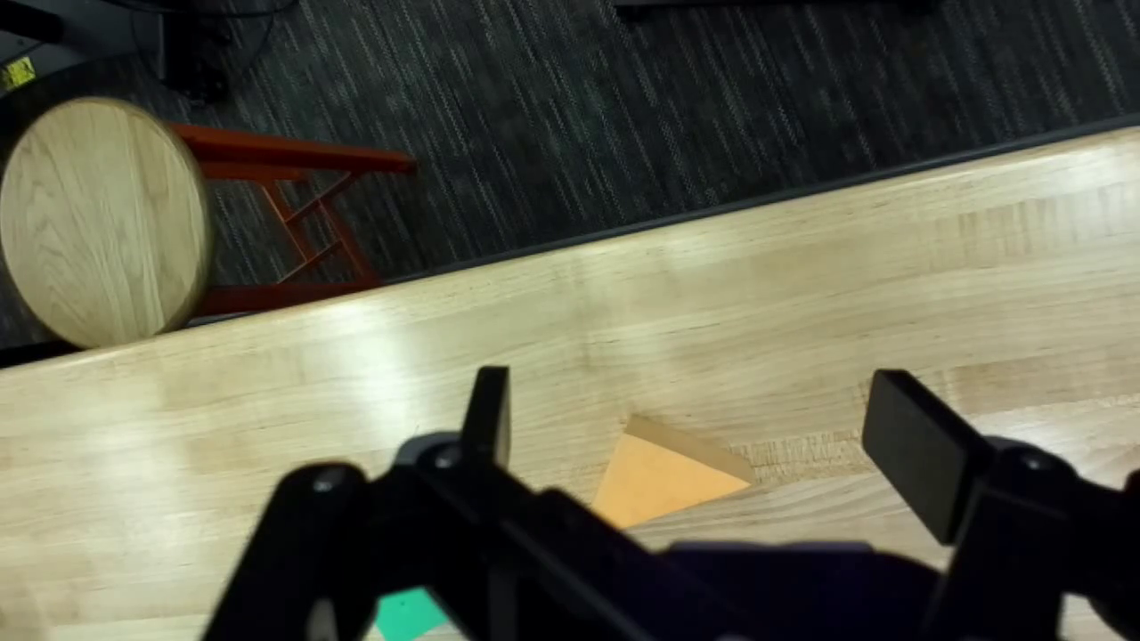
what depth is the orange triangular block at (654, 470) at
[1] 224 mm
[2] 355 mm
2
